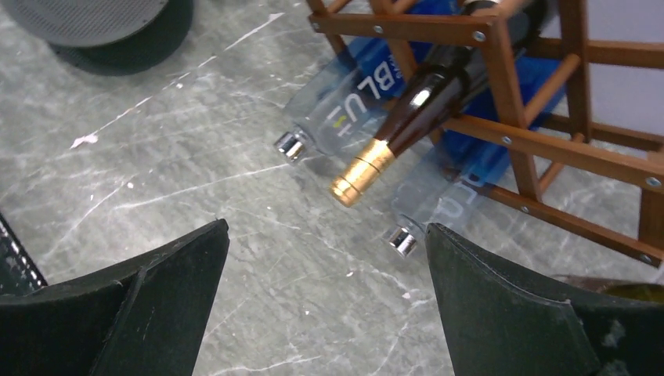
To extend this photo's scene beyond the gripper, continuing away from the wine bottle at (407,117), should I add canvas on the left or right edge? left
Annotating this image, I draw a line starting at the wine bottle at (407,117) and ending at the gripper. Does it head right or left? left
